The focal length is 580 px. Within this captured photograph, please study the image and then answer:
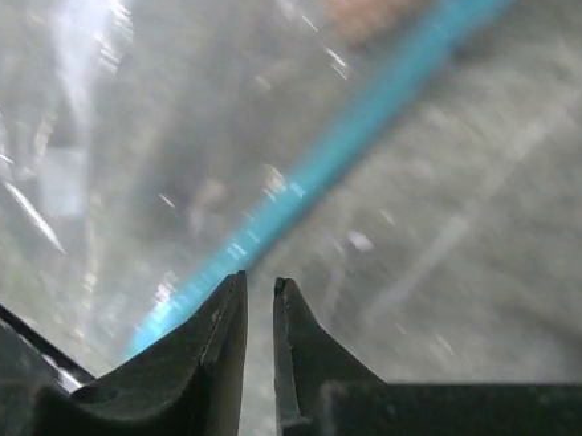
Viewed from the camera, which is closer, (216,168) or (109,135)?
(216,168)

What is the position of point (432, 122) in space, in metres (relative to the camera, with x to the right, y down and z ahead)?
(0.053, -0.036, 0.217)

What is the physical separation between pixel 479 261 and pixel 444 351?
0.121 feet

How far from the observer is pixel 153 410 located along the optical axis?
62mm

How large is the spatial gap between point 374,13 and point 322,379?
0.170 meters

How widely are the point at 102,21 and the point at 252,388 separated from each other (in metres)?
0.213

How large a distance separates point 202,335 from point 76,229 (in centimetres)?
25.8

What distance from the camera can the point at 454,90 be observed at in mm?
212

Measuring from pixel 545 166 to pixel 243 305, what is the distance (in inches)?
4.92

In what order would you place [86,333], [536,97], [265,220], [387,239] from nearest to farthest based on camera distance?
[536,97] < [387,239] < [265,220] < [86,333]

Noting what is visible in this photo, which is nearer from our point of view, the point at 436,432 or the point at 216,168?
the point at 436,432

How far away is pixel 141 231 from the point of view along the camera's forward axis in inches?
11.93

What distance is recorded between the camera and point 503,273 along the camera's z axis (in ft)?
0.671

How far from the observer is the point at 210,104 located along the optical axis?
10.86 inches

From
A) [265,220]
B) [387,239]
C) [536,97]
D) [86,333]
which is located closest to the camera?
[536,97]

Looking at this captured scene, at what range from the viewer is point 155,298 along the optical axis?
298 mm

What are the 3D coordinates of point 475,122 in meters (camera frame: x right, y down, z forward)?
(0.067, -0.034, 0.209)

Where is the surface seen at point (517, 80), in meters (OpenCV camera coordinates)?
(0.079, -0.048, 0.200)

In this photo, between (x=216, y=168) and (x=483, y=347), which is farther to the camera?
(x=216, y=168)

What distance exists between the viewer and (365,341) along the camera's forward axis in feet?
0.770

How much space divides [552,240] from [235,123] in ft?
0.474

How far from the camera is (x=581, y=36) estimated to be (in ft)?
0.622

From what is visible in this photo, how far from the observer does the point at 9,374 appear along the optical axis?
36.8cm
